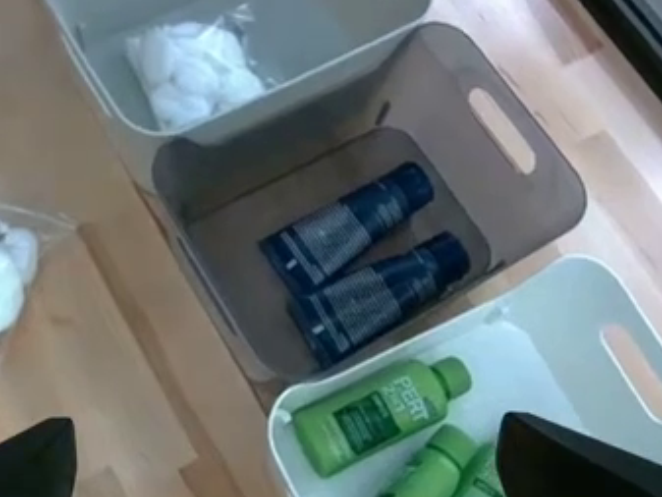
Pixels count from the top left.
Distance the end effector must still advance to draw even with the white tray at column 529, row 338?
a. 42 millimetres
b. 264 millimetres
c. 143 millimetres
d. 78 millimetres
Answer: b. 264 millimetres
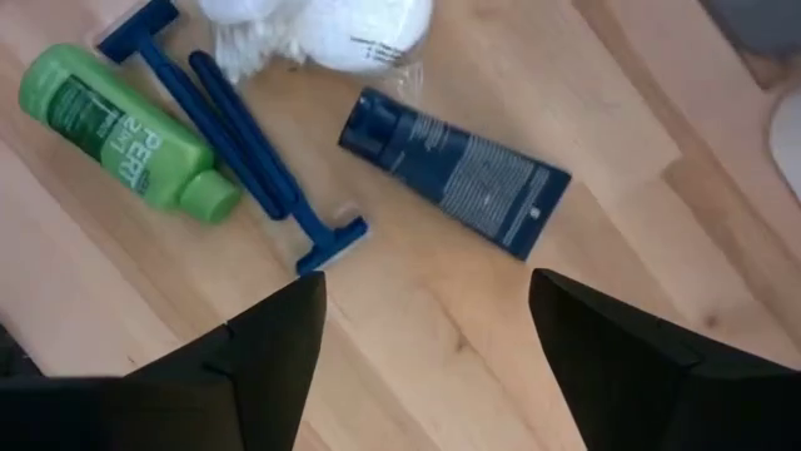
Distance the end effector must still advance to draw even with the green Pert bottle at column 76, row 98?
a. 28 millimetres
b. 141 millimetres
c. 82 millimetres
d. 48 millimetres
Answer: c. 82 millimetres
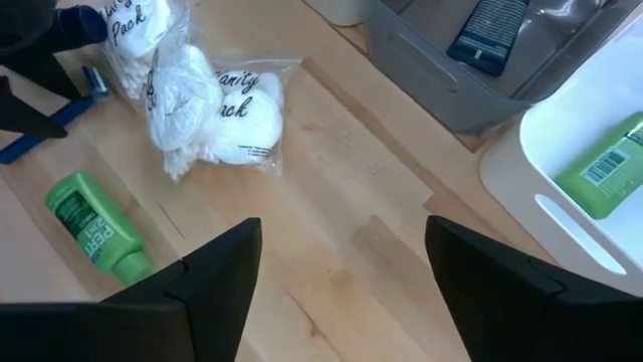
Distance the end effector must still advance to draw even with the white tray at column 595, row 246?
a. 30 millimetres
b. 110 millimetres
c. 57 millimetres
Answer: c. 57 millimetres
